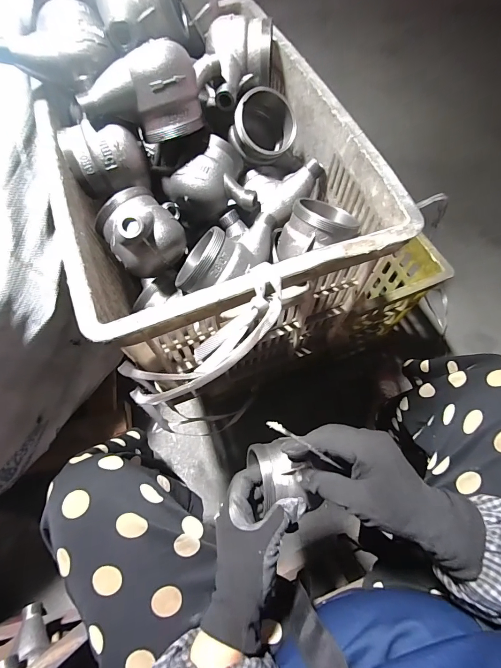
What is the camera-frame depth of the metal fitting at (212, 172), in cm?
41.6
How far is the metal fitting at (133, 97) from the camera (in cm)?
35.4
